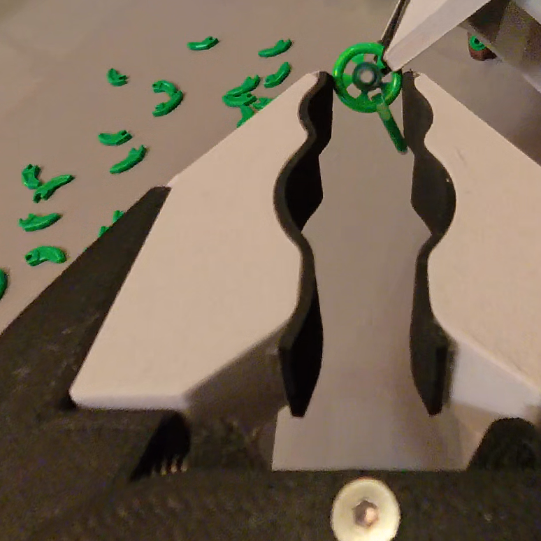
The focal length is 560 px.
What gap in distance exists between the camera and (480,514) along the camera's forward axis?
54mm

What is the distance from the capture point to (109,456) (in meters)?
0.069

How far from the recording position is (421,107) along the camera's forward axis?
0.363ft

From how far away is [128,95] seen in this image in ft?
1.053

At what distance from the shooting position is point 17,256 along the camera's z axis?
27.8 centimetres

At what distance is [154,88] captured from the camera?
31.3 cm

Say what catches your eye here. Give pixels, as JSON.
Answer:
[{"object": "thin stem", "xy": [393, 126]}]

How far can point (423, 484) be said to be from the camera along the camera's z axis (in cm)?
5.7

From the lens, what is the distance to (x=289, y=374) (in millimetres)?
77
